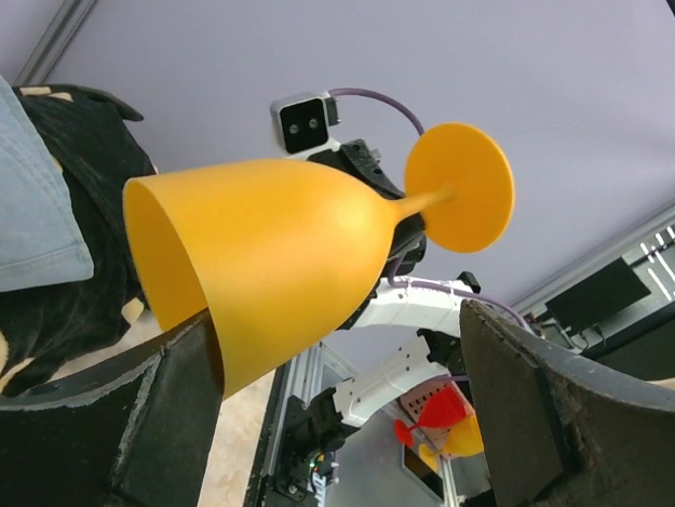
Does the surface at x=395, y=251 appear deeper in the image than the yellow goblet at pixel x=275, y=255?
Answer:
yes
I need to know which of the surface at x=72, y=344 and the surface at x=265, y=22 is farther from the camera.
Answer:
The surface at x=265, y=22 is farther.
how far away is the surface at x=548, y=59 from the camera in this shot
Answer:
73 centimetres or so.
I'm trying to tell which is farther from the camera, the surface at x=523, y=205 or the surface at x=412, y=14.
Answer:
The surface at x=523, y=205 is further away.
How far is the surface at x=523, y=205 from the surface at x=265, y=22?
Answer:
61 centimetres
